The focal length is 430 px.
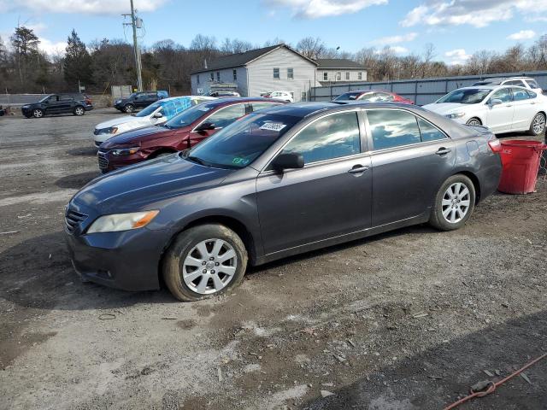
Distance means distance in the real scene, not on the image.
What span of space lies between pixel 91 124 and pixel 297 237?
984 inches

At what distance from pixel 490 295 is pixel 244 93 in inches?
2082

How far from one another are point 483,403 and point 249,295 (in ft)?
6.74

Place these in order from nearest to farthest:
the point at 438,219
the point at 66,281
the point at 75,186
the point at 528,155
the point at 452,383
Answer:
the point at 452,383
the point at 66,281
the point at 438,219
the point at 528,155
the point at 75,186

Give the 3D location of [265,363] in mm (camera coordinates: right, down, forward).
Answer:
(-56, 1098, 2986)

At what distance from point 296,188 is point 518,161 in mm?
4592

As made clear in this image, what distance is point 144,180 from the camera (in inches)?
160

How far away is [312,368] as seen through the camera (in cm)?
291

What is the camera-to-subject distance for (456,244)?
16.3ft

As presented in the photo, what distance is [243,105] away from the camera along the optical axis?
8.52 m

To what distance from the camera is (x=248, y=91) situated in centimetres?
5300

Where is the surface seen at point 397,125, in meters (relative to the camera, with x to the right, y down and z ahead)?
(1.39, -0.89, 4.83)

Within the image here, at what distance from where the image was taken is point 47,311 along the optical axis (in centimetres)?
378

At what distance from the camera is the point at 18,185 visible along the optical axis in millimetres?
9180

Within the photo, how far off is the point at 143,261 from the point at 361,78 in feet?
238

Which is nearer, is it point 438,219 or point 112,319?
point 112,319

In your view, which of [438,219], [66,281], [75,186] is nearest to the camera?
[66,281]

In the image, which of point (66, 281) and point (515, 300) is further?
point (66, 281)

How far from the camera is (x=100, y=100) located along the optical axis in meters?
52.2

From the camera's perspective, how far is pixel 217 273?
388cm

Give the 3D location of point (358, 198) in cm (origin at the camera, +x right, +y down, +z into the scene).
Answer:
(87, -7, 443)

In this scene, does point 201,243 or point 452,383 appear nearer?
point 452,383

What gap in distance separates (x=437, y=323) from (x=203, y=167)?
2.51 meters
